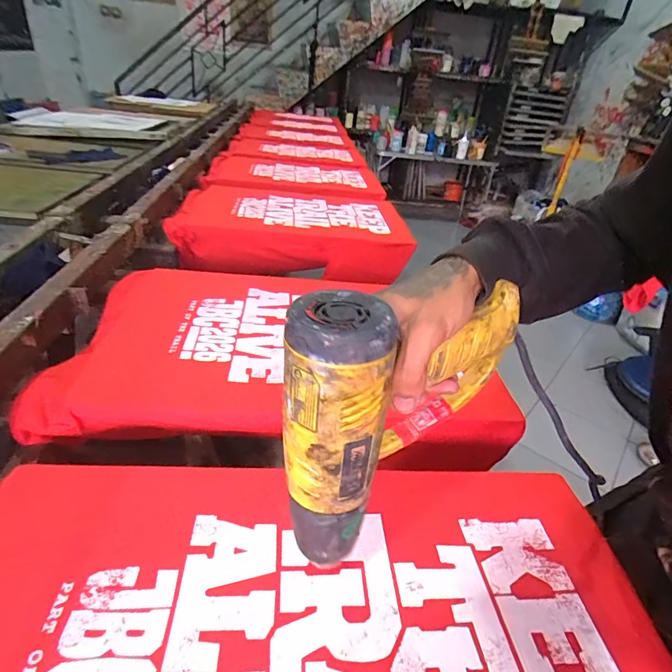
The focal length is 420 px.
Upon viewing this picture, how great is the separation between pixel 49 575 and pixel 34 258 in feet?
1.94

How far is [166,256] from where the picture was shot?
102.4cm

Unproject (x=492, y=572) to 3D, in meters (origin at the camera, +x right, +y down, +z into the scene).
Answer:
(0.146, 0.222, 0.397)

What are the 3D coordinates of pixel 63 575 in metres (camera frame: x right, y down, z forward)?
(-0.226, 0.198, 0.351)

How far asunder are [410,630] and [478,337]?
24.7 centimetres

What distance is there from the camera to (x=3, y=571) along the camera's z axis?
0.35 meters

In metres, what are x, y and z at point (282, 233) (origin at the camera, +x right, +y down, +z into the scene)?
(-0.139, -0.263, 1.094)

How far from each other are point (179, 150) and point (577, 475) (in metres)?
1.84

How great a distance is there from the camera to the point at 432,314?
0.932ft

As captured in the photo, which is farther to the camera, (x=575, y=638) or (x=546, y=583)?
(x=546, y=583)

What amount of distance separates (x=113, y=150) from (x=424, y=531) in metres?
1.66

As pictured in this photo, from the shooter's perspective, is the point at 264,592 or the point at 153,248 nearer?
the point at 264,592

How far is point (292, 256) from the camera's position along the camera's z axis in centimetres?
111.7

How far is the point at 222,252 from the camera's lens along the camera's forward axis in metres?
1.08

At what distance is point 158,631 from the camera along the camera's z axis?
327 millimetres

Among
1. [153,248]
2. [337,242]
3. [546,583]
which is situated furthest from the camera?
[337,242]

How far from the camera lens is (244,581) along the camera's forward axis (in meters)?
0.36

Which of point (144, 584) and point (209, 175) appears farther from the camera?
point (209, 175)

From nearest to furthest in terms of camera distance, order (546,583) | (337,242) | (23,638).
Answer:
(23,638) < (546,583) < (337,242)

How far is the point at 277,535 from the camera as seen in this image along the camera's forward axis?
0.40 m

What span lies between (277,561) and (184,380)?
281 mm

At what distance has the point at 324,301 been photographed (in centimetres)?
27.9

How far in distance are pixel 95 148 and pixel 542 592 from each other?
176.6 cm
